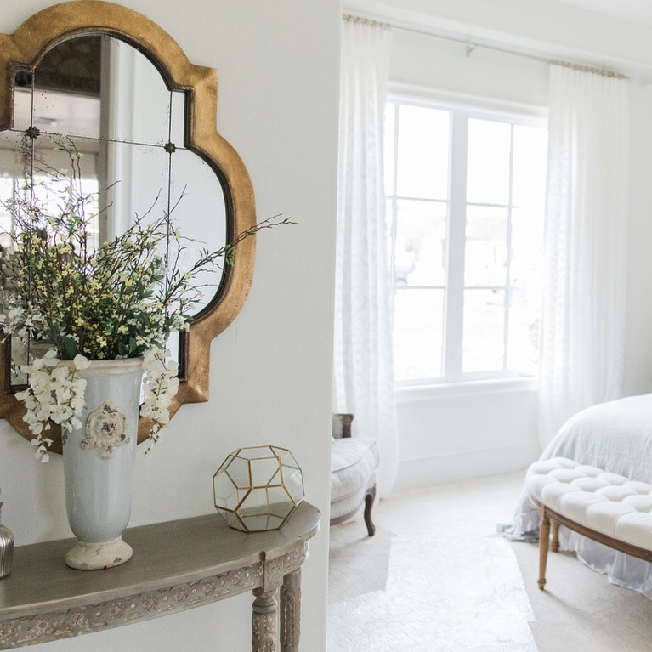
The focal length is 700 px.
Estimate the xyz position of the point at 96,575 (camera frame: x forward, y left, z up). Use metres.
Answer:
(1.37, 0.45, -0.49)

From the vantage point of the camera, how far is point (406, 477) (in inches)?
174

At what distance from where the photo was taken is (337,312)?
13.0 ft

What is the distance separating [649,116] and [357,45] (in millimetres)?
2504

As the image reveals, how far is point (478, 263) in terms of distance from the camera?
475 centimetres

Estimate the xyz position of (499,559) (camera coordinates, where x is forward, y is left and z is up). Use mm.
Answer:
(3326, -826, -1114)

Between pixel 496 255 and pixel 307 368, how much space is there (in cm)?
322

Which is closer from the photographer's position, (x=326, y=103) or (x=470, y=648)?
(x=326, y=103)

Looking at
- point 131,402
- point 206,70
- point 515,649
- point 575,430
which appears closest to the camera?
point 131,402

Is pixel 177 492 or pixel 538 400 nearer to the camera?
pixel 177 492

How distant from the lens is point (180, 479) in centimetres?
175

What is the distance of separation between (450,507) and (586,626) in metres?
1.40

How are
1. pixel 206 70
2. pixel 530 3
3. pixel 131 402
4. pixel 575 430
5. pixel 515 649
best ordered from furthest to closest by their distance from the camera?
1. pixel 530 3
2. pixel 575 430
3. pixel 515 649
4. pixel 206 70
5. pixel 131 402

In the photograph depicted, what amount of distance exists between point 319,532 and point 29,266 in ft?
3.47

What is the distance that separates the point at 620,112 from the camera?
16.1 ft

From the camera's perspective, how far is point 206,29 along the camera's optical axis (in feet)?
5.60

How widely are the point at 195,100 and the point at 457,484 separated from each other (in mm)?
3459

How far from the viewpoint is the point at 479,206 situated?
4.71m

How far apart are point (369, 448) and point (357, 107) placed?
189cm

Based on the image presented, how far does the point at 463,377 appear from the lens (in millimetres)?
4742

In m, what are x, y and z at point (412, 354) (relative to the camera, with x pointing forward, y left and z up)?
(4.55, -0.57, -0.18)

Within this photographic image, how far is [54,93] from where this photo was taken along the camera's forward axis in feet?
4.99
